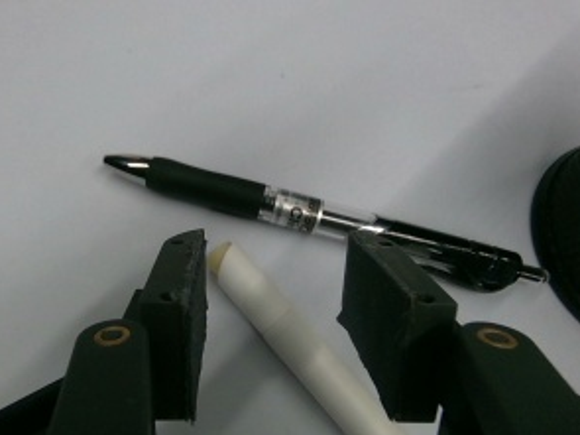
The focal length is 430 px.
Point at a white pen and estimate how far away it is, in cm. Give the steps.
Pixel: (305, 349)
Opposite edges: (300, 381), (332, 353)
Size in pixels = sqrt((332 - 300)^2 + (381 - 353)^2) = 43 px
Actual size: about 1.2 cm
Distance = focal length * actual size / size in pixels = 430 * 1.2 / 43 = 12.0 cm
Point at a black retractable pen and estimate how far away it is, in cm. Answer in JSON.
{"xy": [295, 209], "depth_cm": 13.6}
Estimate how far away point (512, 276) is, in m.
0.134
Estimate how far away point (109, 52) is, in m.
0.164
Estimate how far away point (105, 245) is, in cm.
13.9
